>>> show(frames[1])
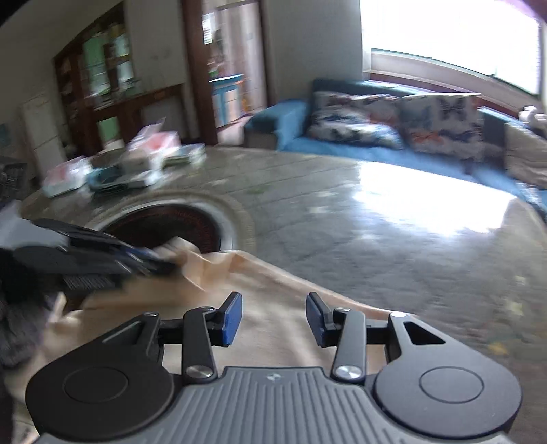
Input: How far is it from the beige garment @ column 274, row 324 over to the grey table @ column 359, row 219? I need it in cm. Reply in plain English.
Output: The real-world distance between the beige garment @ column 274, row 324 and the grey table @ column 359, row 219 is approximately 18 centimeters.
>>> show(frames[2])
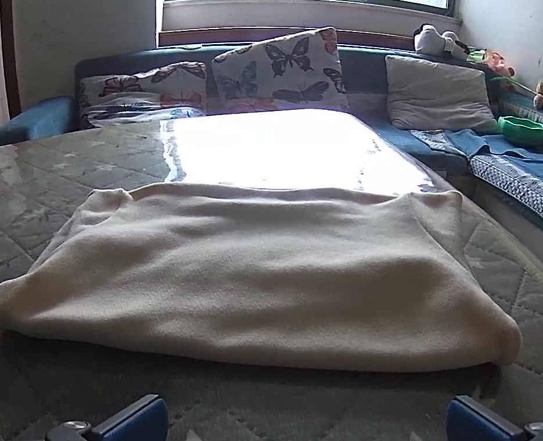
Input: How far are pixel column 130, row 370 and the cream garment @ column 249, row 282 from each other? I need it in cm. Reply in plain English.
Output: The real-world distance between pixel column 130, row 370 and the cream garment @ column 249, row 282 is approximately 8 centimeters.
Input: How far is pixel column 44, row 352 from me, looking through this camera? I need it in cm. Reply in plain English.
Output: From the lens, pixel column 44, row 352 is about 20 centimeters away.
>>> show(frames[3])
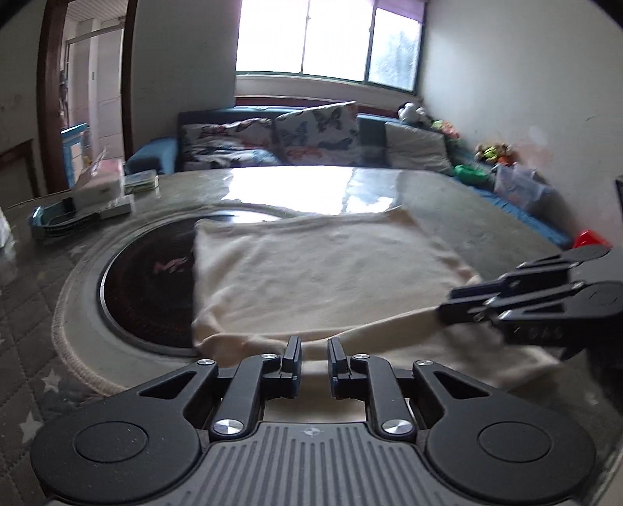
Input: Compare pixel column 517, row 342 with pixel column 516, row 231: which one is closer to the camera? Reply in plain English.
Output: From the camera's viewpoint, the closer of pixel column 517, row 342 and pixel column 516, row 231 is pixel column 517, row 342.
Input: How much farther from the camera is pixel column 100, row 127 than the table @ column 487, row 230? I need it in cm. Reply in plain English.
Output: The difference in camera distance, pixel column 100, row 127 minus the table @ column 487, row 230, is 245 centimeters.
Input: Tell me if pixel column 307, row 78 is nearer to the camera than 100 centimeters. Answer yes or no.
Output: No
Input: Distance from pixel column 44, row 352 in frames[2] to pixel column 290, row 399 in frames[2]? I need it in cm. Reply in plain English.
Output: The vector from pixel column 290, row 399 in frames[2] to pixel column 44, row 352 in frames[2] has a length of 13 centimeters.
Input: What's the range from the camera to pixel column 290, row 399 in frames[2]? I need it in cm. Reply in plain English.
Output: Pixel column 290, row 399 in frames[2] has a depth from the camera of 17 centimeters.
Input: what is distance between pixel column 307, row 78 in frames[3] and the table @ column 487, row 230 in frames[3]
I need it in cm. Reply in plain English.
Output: The distance separating pixel column 307, row 78 in frames[3] and the table @ column 487, row 230 in frames[3] is roughly 259 centimeters.
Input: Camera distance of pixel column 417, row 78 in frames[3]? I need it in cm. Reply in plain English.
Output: Pixel column 417, row 78 in frames[3] sits 261 centimeters from the camera.
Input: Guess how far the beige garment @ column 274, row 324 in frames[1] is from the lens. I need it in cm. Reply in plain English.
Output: From where the picture was taken, the beige garment @ column 274, row 324 in frames[1] is about 19 centimeters away.
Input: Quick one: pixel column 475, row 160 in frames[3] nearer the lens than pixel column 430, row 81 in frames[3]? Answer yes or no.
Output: Yes
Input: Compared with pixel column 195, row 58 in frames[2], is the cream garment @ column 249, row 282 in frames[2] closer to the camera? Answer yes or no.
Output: Yes
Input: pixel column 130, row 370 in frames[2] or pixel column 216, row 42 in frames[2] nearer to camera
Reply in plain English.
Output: From the camera's viewpoint, the closer of pixel column 130, row 370 in frames[2] and pixel column 216, row 42 in frames[2] is pixel column 130, row 370 in frames[2].
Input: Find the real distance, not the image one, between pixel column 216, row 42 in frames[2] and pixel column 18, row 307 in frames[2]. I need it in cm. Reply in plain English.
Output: The Euclidean distance from pixel column 216, row 42 in frames[2] to pixel column 18, row 307 in frames[2] measures 237 centimeters.
